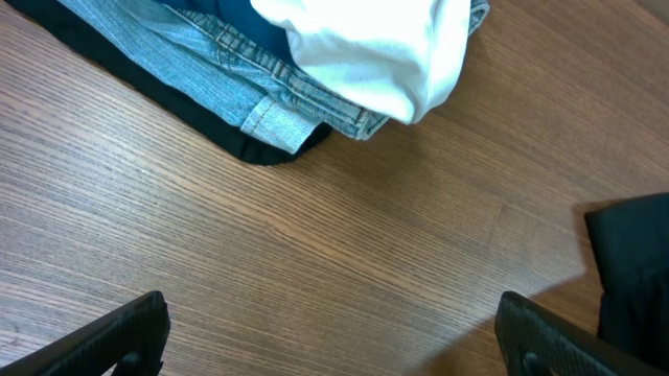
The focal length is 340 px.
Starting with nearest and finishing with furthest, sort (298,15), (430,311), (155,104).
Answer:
(298,15) < (155,104) < (430,311)

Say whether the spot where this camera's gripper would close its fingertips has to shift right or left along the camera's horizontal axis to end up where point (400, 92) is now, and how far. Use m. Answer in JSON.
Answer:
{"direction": "right", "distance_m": 0.027}

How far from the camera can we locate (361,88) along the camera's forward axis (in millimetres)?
135

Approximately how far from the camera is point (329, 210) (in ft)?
0.776

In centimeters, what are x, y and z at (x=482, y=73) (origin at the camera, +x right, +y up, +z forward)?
(12.7, 10.0, 29.2)

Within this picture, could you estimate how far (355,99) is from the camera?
13.8 cm

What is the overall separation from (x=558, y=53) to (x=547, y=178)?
0.414ft

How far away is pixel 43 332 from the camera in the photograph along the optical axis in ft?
0.596

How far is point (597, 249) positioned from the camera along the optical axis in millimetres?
298

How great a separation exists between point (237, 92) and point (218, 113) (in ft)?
0.055

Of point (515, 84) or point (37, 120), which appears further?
point (515, 84)

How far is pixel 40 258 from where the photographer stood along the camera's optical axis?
0.186 metres

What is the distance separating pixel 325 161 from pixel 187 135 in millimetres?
92

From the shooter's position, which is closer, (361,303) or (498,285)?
(361,303)

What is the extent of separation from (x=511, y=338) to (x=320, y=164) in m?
0.171

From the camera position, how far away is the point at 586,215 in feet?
0.986

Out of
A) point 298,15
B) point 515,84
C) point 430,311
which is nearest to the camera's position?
point 298,15

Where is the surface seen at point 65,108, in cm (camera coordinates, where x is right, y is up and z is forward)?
(-16.1, 4.8, 20.0)

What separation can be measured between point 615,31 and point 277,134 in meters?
0.382

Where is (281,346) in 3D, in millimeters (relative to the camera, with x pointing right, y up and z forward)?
(-34, -100, 214)

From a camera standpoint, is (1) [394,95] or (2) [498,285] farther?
(2) [498,285]

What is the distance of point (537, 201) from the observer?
288 millimetres

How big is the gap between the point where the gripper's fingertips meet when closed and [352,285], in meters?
0.142

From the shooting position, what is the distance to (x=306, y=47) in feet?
0.412

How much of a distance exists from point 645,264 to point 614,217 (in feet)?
0.179

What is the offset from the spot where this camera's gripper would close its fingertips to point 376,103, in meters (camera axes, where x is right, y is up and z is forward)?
(0.018, 0.068, 0.043)

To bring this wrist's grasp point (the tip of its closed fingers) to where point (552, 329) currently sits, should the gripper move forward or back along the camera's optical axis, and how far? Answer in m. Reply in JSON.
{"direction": "back", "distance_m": 0.024}
